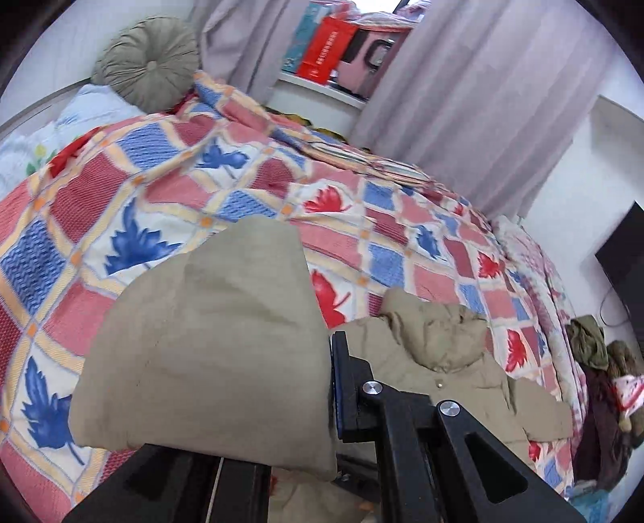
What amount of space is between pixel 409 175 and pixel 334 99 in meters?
0.477

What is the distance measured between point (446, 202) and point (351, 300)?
0.680 meters

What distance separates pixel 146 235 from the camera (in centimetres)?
30.1

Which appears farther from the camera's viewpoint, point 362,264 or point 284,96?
point 284,96

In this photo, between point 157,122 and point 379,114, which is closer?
point 157,122

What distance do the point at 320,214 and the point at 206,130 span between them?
0.319 m

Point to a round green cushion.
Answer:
[148,65]

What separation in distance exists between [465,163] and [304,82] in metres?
0.768

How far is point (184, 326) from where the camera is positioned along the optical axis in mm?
79

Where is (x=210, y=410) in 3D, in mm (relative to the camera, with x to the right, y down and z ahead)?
(-35, 41, 62)

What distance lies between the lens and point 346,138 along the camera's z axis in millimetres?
931

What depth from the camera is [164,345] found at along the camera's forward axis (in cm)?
7.1

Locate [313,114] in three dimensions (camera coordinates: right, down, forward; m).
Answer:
(-0.046, -0.686, 0.901)

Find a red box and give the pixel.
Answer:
(328, 50)

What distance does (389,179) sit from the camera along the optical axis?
73.0cm

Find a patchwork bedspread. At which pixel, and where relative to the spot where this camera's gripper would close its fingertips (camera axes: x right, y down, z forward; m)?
(169, 193), offset (-0.270, -0.176, 0.224)

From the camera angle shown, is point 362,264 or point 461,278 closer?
point 362,264

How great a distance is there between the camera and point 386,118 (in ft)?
2.558

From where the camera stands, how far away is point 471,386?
0.374 metres

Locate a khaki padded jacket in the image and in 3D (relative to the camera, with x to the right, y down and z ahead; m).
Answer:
(455, 361), at (0.234, 0.157, 0.381)

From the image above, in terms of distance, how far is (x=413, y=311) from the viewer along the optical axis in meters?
0.390
